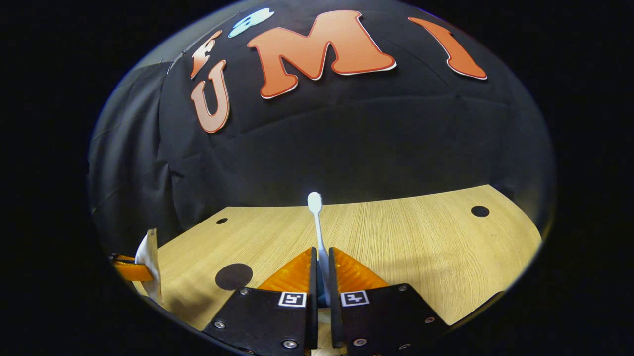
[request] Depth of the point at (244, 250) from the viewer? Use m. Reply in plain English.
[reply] The point at (244, 250) appears at a camera distance of 0.32 m.
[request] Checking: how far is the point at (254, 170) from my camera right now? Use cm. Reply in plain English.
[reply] Seen from the camera, the point at (254, 170) lies at a depth of 53 cm.
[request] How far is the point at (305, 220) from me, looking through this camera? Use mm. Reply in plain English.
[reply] Seen from the camera, the point at (305, 220) lies at a depth of 432 mm.
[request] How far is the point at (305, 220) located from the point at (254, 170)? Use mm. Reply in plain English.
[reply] The vector from the point at (305, 220) to the point at (254, 170) has a length of 269 mm.
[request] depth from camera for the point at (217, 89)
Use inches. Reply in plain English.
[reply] From the viewpoint of this photo, the point at (217, 89) is 16 in away.
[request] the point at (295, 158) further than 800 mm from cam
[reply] no
